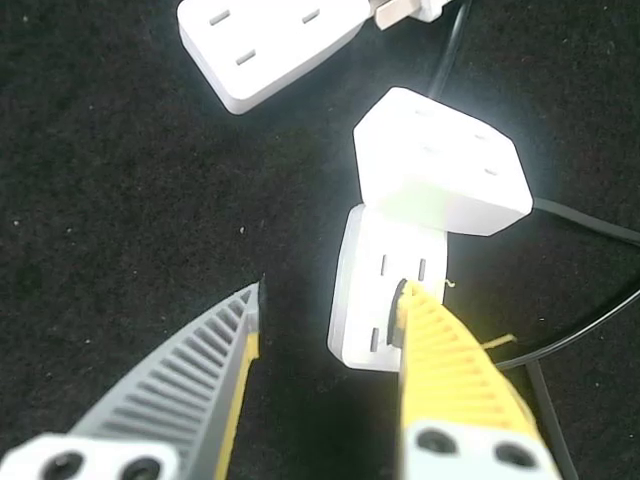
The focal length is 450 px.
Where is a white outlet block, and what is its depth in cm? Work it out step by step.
Pixel: (383, 250)
Edges: (378, 369), (399, 222)
Size in pixels = sqrt((399 - 378)**2 + (369 - 222)**2) = 148 px
True size ~ 4.3 cm
Distance from the camera = focal length * true size / size in pixels = 450 * 4.3 / 148 = 13.1 cm
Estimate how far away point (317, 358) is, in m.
0.150
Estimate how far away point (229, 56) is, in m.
0.125
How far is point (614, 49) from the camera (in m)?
0.168
